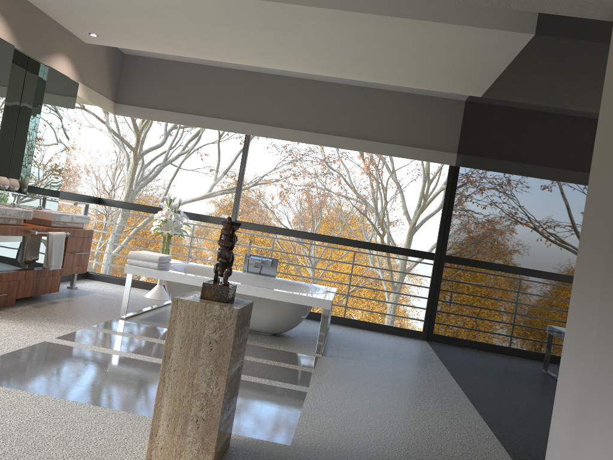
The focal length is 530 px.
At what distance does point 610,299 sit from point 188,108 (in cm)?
576

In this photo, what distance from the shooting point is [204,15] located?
4615 millimetres

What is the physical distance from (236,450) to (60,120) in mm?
4558

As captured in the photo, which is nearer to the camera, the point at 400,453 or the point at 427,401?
the point at 400,453

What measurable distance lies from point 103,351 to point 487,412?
268cm

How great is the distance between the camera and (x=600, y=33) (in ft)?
8.88

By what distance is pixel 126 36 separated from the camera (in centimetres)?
556

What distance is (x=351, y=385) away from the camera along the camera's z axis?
12.9 feet

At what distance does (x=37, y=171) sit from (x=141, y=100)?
1903 mm

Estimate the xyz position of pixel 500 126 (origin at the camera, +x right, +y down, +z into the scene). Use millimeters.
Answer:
(1655, -837, 4537)

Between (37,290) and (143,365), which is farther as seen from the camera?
(37,290)

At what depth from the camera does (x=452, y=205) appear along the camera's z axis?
6.24 metres

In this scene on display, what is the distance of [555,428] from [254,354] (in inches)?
97.8

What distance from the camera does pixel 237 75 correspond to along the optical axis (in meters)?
6.83

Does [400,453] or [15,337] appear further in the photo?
[15,337]

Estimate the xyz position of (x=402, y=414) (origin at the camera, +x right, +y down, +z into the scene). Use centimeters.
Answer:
(62, 123, 344)

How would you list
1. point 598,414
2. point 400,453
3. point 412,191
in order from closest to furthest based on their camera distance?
1. point 598,414
2. point 400,453
3. point 412,191

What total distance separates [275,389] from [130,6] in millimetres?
3508

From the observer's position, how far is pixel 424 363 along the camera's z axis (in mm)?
5181

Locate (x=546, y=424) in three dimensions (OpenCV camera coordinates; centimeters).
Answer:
(117, 97, 258)

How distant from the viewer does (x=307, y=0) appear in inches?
161

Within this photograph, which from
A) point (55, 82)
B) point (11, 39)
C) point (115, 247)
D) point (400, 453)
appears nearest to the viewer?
point (400, 453)

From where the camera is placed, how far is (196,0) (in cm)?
434
